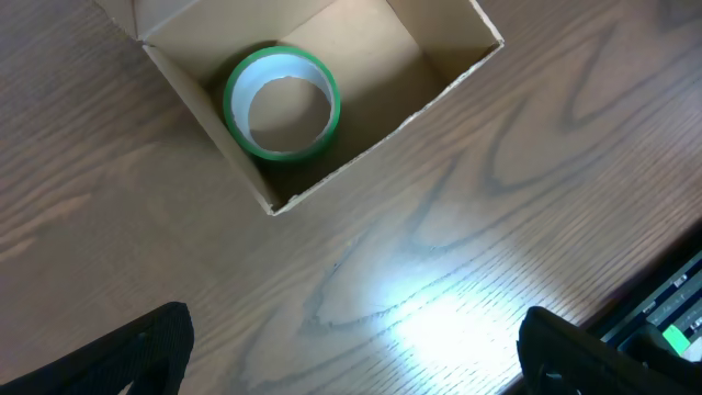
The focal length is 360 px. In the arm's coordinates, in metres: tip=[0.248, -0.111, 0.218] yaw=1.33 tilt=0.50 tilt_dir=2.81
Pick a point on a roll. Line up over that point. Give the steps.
Roll: at (283, 103)
Going straight down, the gripper lands at: (338, 245)
Offset right in the picture ≈ -0.053 m
Offset up in the picture ≈ 0.128 m
Picture right, in the arm's axes = (cos(yaw), sin(yaw)) = (cos(1.33), sin(1.33)) = (0.238, 0.971)
Picture up, in the arm's axes = (-sin(yaw), cos(yaw)) = (-0.971, 0.238)
Move = offset right · picture right + offset up · picture up = -0.053 · (0.238, 0.971) + 0.128 · (-0.971, 0.238) = (-0.137, -0.021) m
Goal = tip + move = (0.248, -0.111) + (-0.137, -0.021) = (0.111, -0.132) m
Length of the move = √((-0.137)² + (-0.021)²) = 0.139 m
Lined up before the move (within 0.02 m)? 0.139 ≥ 0.02, so no
